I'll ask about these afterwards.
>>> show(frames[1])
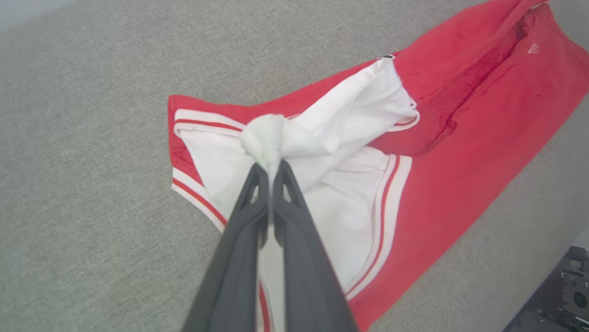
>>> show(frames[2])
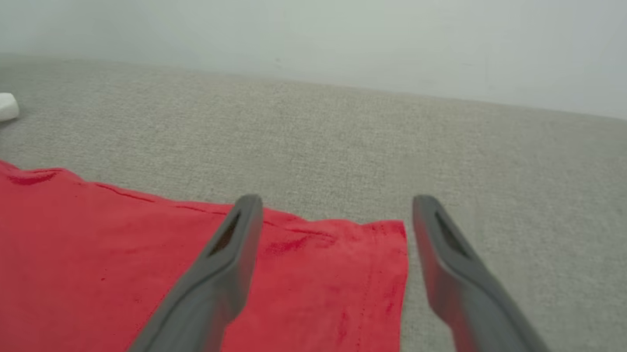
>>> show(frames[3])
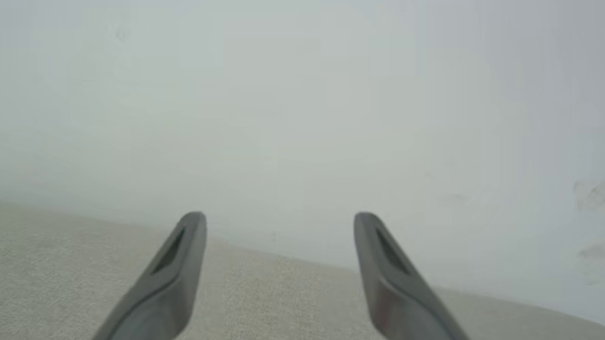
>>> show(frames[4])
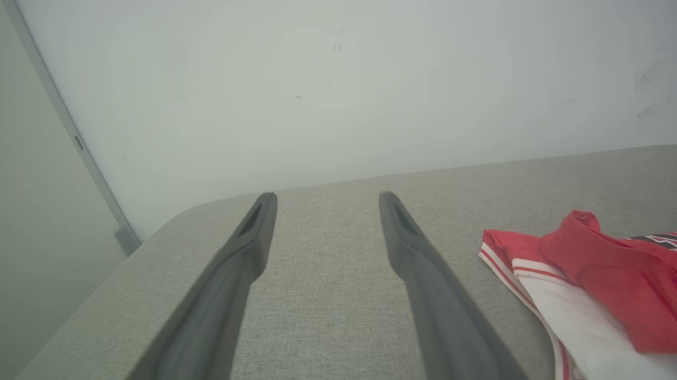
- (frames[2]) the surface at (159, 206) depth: 22 cm.
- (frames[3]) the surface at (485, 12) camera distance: 51 cm.
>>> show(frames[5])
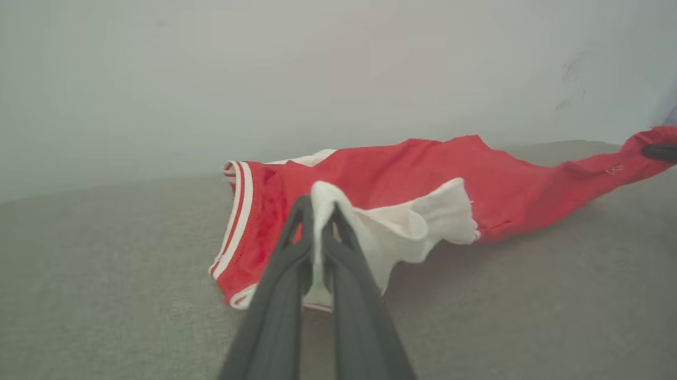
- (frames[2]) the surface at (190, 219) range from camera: 21 cm.
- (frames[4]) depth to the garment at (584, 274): 20 cm.
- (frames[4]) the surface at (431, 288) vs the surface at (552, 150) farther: The surface at (552, 150).
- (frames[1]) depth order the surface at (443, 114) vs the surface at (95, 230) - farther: The surface at (443, 114).
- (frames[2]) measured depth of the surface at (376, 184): 24 cm.
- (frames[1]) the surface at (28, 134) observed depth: 20 cm.
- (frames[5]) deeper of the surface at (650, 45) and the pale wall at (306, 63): The surface at (650, 45).
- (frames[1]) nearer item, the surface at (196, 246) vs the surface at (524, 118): The surface at (196, 246).
